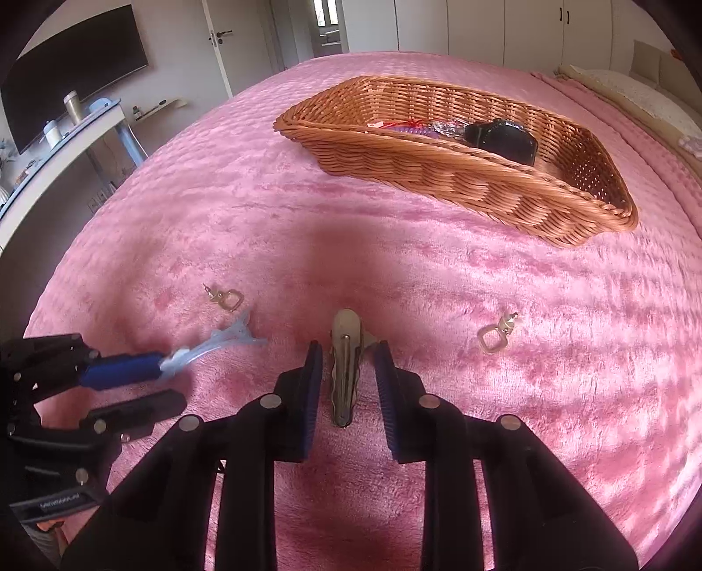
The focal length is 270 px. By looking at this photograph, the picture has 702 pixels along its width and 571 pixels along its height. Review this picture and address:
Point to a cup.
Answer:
[73,108]

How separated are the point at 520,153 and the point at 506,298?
0.12 metres

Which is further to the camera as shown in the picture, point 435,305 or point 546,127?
point 546,127

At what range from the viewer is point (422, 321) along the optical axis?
0.14 metres

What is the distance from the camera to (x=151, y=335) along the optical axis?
0.14m

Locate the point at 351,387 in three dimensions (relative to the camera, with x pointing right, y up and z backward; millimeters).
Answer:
(1, -46, -116)

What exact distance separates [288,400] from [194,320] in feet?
0.34

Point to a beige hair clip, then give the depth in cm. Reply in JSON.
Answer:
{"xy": [347, 365], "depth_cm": 11.9}

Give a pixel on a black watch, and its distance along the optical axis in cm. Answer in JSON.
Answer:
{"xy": [503, 136], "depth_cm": 16.2}

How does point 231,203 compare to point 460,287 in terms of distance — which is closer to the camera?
point 460,287

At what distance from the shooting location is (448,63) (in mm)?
661

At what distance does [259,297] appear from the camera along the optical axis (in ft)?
0.51

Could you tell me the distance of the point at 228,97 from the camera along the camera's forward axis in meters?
1.65

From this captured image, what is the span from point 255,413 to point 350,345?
6.1 centimetres

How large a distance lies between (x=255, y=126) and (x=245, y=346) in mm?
354

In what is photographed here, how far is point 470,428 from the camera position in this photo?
7.0 cm

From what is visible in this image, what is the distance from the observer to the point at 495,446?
0.198ft

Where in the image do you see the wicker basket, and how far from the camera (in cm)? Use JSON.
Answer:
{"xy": [461, 185], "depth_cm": 16.6}

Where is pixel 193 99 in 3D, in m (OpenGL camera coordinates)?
(-1.124, 1.329, -1.354)

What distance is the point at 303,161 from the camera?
24.6cm

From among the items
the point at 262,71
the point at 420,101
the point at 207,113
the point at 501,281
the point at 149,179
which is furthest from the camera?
the point at 262,71
